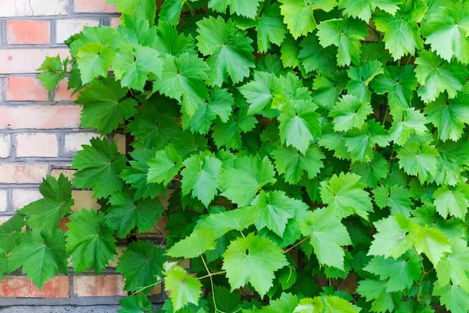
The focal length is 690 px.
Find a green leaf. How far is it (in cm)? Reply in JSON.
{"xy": [224, 50], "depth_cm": 176.9}
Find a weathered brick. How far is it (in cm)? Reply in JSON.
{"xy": [98, 286], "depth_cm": 194.0}
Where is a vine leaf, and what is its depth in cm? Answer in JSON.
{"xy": [252, 263], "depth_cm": 160.8}
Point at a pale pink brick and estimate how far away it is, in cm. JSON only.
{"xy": [72, 27], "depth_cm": 186.2}
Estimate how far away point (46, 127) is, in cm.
190.0
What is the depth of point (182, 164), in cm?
174.2
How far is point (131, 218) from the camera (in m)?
1.82
